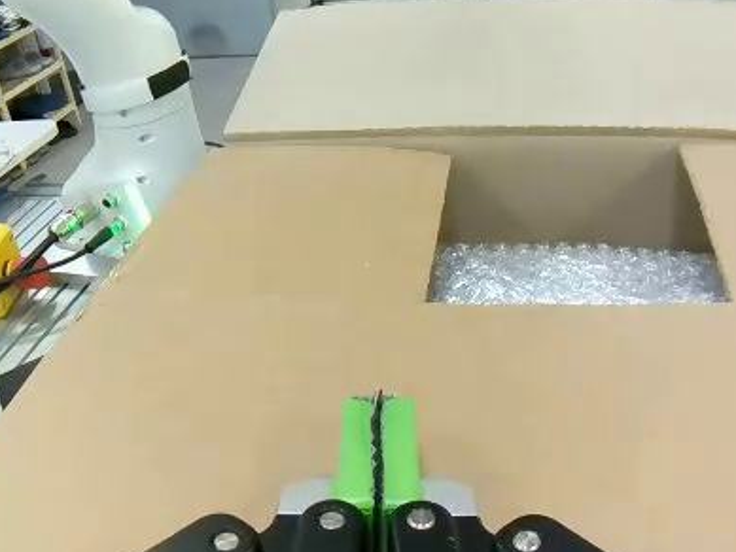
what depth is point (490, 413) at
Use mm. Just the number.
161
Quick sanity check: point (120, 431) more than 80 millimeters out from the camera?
yep
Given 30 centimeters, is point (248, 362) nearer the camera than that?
yep
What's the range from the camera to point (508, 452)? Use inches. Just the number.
5.9
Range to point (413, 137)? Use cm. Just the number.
32.3
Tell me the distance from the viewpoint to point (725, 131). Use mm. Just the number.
289
